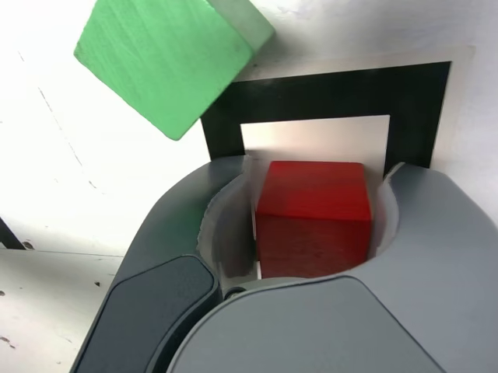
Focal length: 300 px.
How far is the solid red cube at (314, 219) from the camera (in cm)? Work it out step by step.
Real size ≈ 4.1 cm
Opposite edges: (256, 219), (370, 219)
Apparent size = 370 - 256 = 114 px
Distance = focal length × real size / apparent size = 300 × 4.1 / 114 = 10.8 cm
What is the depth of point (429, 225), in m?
0.07
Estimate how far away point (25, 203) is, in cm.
20.0
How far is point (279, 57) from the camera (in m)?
0.12
